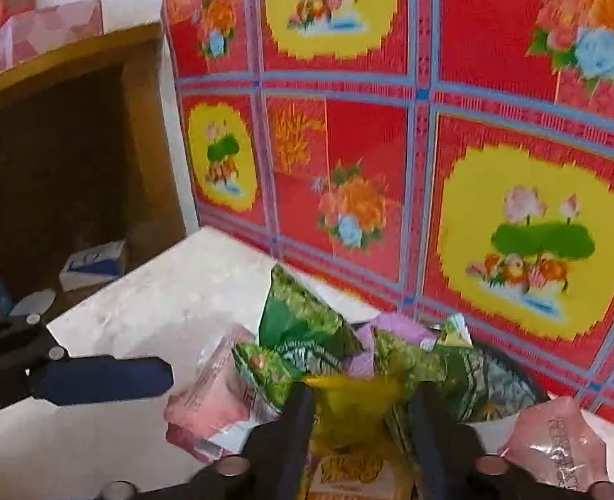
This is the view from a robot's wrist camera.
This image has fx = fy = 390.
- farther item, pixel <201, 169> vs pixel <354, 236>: Pixel <201, 169>.
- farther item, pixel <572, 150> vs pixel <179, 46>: Pixel <179, 46>.
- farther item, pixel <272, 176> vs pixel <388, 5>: Pixel <272, 176>.
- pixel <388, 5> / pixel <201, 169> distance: 28.4 centimeters.
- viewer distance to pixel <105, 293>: 32.8 centimeters.
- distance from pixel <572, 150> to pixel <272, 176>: 23.8 centimeters.
